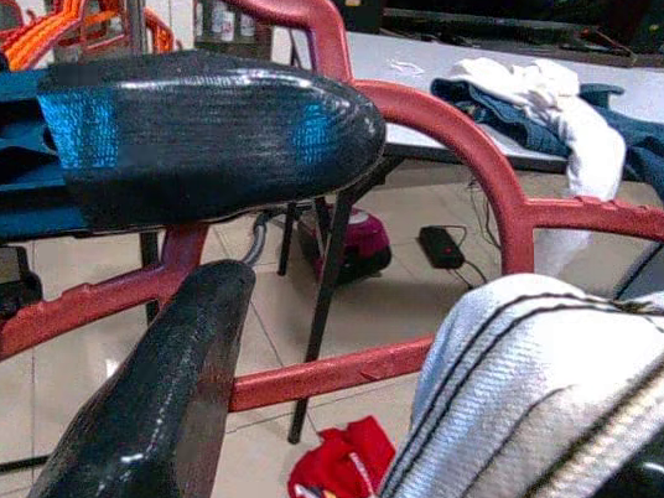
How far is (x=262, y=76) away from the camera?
3.81 inches

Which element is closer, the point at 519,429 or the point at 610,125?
the point at 519,429

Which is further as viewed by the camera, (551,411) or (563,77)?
(563,77)

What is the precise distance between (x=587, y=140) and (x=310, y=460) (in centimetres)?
71.8

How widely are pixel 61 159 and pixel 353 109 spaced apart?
5.9cm

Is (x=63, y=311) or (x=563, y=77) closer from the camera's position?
(x=63, y=311)

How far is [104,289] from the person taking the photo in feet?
0.397

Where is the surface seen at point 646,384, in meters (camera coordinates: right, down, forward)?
(0.035, 0.015, 0.056)

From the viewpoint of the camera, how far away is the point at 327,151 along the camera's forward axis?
100mm

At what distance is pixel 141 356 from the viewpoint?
0.065 meters

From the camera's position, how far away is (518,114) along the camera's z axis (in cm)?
75.7

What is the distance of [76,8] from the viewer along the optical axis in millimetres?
475

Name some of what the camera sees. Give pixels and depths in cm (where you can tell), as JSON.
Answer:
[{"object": "hanger bar", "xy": [328, 368]}, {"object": "cloth", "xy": [539, 389], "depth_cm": 6.0}]

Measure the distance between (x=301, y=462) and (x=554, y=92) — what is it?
2.539ft

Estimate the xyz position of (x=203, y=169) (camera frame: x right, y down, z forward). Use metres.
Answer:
(-0.025, -0.015, 0.094)

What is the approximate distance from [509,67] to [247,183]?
2.702 feet

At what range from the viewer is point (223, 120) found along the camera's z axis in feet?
0.315

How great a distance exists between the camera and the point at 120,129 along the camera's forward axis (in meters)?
0.090
